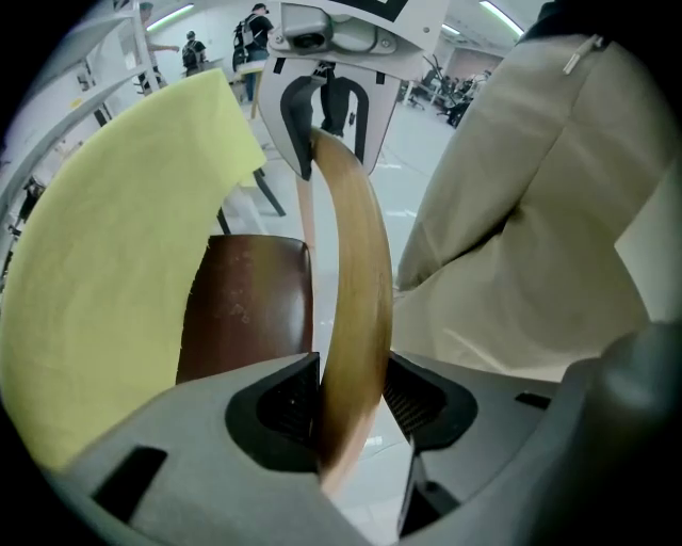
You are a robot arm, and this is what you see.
8.7 inches — is the spot at column 231, row 187 closer than that to the camera? Yes or no?
no

Report the depth value at the spot at column 228, row 191.
12.2 inches

What depth does the camera see the spot at column 224, row 150 at?
10.1 inches

Is the spot at column 263, row 161 more distant from the camera than 9 inches? Yes or no?
yes

How much farther into the scene does the spot at column 278, row 191 lie than the spot at column 238, row 144?
27.4 inches

How far off is the spot at column 226, row 145 from whoever took this picture?
10.1 inches

How far apart, point to point, are the spot at column 224, row 150 and the spot at column 226, row 145?
0.6 inches

